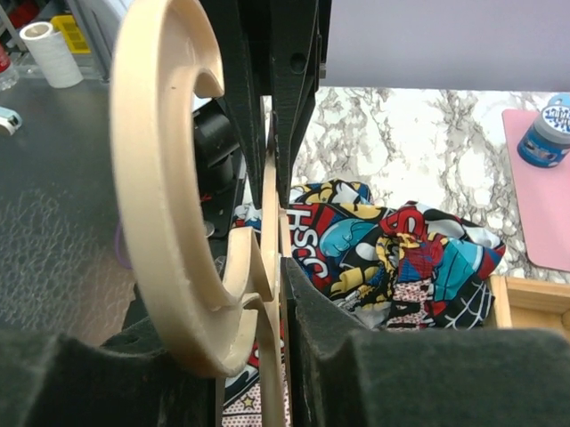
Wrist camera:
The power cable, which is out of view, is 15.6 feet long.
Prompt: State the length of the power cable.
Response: The power cable is 15.6 feet long.

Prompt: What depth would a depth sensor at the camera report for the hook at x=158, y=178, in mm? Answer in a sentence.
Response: That's 47 mm.

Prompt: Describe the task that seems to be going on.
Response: The gripper seems to be handling a beige plastic hanger, perhaps to hang up the printed fabric below it.

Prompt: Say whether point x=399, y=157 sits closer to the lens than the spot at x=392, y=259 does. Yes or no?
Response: No.

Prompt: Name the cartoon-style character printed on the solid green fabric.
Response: The fabric isn't solid green; it has a busy multicolored comic-style print with red, blue, yellow, black and white.

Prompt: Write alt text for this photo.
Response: A black gripper holds a beige hooked piece of plastic above a crumpled, colorful comic-print cloth on a marble-patterned surface.

